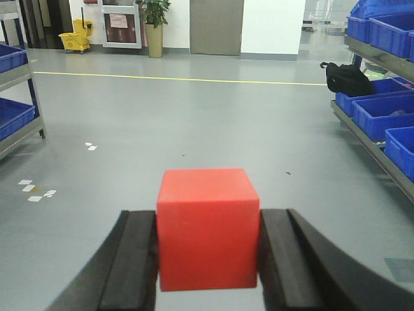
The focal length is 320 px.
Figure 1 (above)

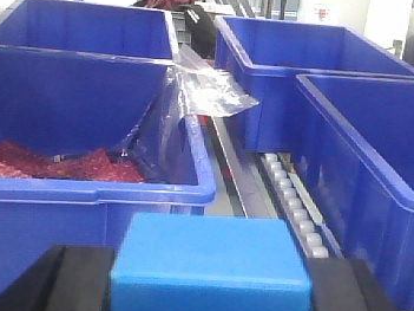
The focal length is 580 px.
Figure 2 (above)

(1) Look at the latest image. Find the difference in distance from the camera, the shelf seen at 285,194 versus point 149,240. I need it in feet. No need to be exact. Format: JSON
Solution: {"result_ft": 3}
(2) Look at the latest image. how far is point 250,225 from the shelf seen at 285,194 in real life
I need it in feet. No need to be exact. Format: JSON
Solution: {"result_ft": 3}
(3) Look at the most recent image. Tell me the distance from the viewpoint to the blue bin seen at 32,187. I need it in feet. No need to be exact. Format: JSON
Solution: {"result_ft": 2}
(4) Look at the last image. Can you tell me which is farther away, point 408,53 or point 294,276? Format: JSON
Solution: {"result": "point 408,53"}
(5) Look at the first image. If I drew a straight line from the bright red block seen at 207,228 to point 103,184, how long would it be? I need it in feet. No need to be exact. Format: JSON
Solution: {"result_ft": 6}
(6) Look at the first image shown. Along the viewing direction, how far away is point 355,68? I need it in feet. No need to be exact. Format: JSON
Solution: {"result_ft": 8}
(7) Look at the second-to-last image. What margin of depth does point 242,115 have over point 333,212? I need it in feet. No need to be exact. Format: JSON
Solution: {"result_ft": 4}
